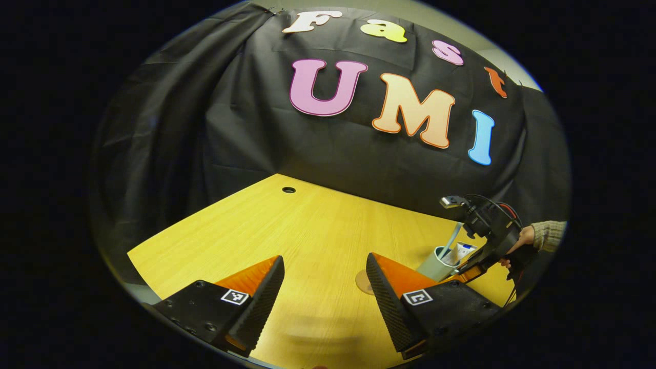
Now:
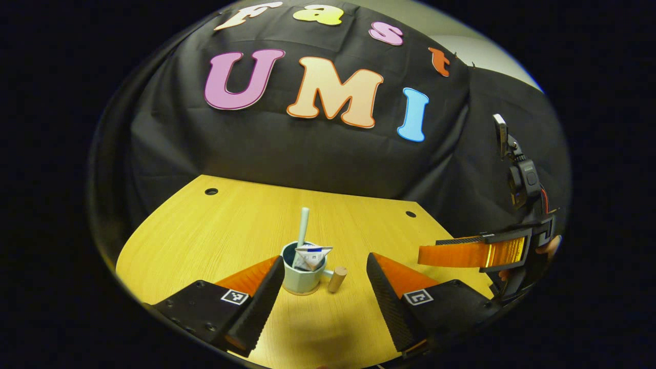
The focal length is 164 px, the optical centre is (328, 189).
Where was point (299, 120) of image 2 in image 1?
[381, 134]
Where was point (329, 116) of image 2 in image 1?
[409, 133]
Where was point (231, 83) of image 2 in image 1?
[318, 90]
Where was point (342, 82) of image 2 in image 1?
[420, 101]
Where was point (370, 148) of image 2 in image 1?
[444, 168]
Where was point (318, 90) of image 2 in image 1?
[400, 107]
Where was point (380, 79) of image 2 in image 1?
[452, 100]
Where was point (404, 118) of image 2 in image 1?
[474, 140]
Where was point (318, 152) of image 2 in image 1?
[397, 167]
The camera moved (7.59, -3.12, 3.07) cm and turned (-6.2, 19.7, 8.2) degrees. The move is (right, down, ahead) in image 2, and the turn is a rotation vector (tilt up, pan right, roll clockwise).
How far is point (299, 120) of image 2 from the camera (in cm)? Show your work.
In image 1: (381, 134)
Lens distortion: too large to triangulate
Estimated depth ~ 55.5 cm
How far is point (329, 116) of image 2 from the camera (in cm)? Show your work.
In image 1: (409, 133)
Lens distortion: too large to triangulate
Estimated depth ~ 56.7 cm
